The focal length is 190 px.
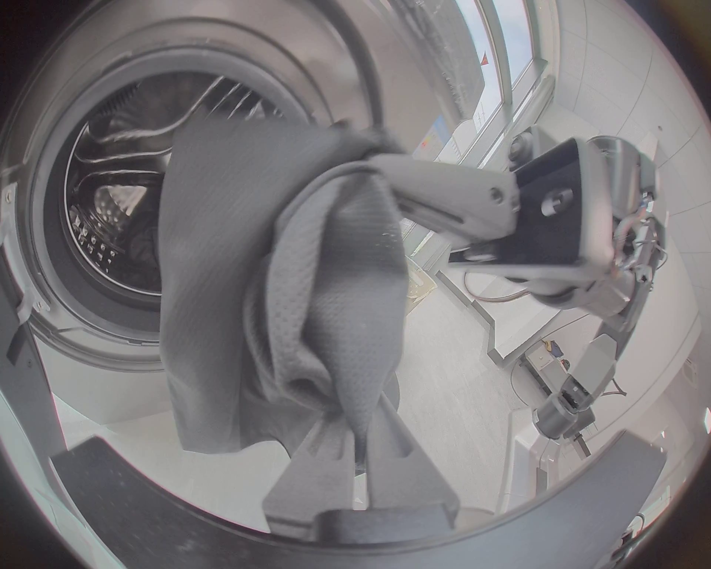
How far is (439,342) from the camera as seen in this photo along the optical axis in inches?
48.09

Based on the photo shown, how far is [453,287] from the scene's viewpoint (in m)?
2.301

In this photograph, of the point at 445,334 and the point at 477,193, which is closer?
the point at 477,193

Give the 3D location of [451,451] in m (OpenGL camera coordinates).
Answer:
(0.410, -0.707, -0.598)

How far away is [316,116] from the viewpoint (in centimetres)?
13.2

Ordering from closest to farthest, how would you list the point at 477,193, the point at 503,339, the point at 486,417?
the point at 477,193 → the point at 486,417 → the point at 503,339

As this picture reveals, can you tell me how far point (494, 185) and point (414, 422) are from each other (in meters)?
0.851

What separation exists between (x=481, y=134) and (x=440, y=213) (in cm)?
218.4

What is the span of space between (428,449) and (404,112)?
949mm

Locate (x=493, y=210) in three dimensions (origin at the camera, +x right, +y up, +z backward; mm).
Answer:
(56, 30, -65)

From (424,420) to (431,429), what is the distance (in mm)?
50

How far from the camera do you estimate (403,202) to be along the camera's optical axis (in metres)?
0.082

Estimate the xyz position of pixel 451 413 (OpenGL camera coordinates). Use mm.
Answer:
(476, -633, -776)

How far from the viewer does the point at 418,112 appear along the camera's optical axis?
0.567 feet

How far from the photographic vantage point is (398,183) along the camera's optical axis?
2.90 inches

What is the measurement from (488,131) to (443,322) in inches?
73.11

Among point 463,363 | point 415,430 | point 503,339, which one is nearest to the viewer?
point 415,430

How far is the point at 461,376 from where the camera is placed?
3.468 feet

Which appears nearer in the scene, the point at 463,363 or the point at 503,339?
the point at 463,363

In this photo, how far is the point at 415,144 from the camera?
0.214 m

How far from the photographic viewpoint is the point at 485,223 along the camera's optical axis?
0.069 metres

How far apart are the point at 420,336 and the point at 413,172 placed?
1.202 meters

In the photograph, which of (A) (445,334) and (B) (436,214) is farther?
(A) (445,334)
